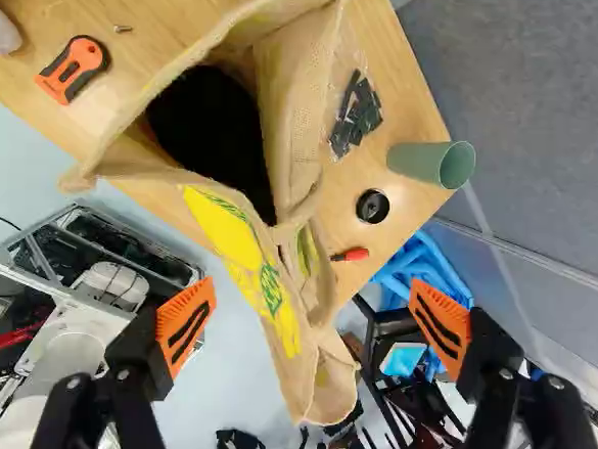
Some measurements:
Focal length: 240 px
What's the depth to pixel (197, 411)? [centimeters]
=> Somewhere near 155.2 cm.
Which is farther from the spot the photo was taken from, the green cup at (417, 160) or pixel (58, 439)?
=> That's the green cup at (417, 160).
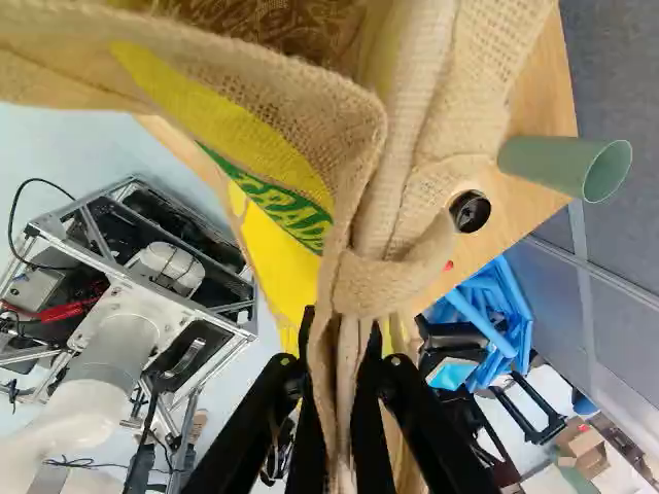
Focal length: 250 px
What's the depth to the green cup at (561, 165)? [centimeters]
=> Somewhere near 35.4 cm.
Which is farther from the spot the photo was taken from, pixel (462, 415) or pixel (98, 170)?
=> That's pixel (462, 415).
